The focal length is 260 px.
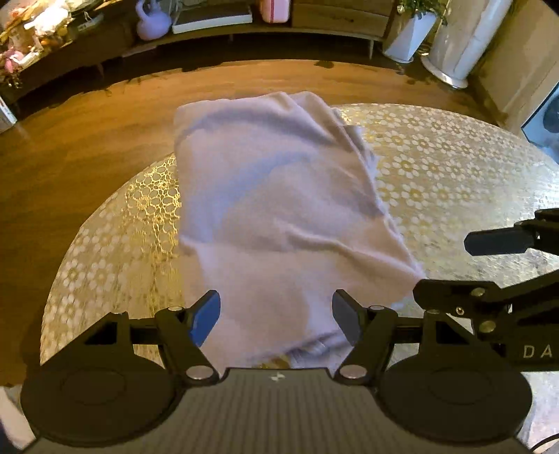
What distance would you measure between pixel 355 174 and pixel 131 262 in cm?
25.8

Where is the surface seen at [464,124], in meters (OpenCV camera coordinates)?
(0.348, -0.198, 0.371)

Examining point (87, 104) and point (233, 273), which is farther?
point (87, 104)

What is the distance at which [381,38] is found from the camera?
1088mm

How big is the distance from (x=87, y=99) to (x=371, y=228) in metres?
1.668

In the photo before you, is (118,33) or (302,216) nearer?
(302,216)

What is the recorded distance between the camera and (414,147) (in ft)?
1.089

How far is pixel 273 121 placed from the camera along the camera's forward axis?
0.876ft

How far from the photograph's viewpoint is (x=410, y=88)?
3.798 ft

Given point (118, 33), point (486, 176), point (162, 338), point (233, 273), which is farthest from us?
point (118, 33)

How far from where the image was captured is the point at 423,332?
0.074m

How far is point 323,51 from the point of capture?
47.71 inches

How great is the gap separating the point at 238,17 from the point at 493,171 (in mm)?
1276

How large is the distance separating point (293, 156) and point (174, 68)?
131.4cm

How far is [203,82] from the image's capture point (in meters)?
1.086

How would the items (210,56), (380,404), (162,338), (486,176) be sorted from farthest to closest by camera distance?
(210,56) > (486,176) > (162,338) > (380,404)

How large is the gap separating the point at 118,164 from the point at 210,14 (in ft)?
2.905

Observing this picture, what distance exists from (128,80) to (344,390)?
164.1cm

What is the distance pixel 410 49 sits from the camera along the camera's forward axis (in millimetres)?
1126

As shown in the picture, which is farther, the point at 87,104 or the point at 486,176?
the point at 87,104

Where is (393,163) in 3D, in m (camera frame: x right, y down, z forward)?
(0.150, -0.088, 0.316)

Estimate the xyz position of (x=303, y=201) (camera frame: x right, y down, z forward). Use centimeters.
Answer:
(2.2, -2.6, 24.5)

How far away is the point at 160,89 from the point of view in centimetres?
107.6
